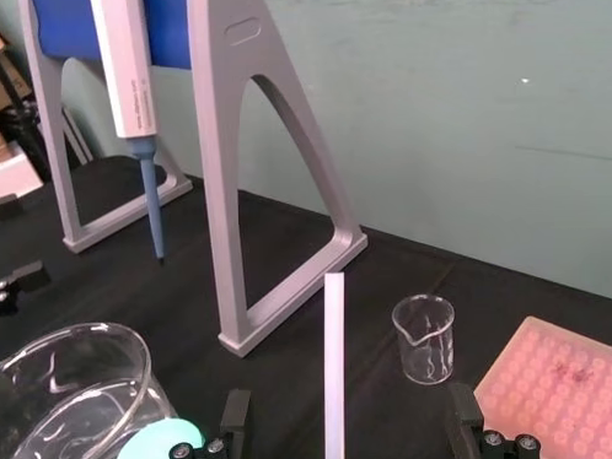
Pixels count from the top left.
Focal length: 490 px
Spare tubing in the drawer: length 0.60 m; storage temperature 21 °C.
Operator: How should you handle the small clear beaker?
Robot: Grip it gently and keep it upright.
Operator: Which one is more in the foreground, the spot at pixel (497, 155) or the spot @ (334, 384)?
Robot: the spot @ (334, 384)
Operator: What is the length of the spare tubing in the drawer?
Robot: The spare tubing is 0.60 m long.
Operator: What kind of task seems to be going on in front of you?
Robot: It looks like a laboratory task, perhaps handling liquids with the pipette and beaker.
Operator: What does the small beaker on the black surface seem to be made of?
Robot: It seems to be made of clear glass or clear plastic.
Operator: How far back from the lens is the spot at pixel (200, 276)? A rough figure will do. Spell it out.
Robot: forty-seven centimetres
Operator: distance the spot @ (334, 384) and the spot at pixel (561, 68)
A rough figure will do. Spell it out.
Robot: fifty-one centimetres
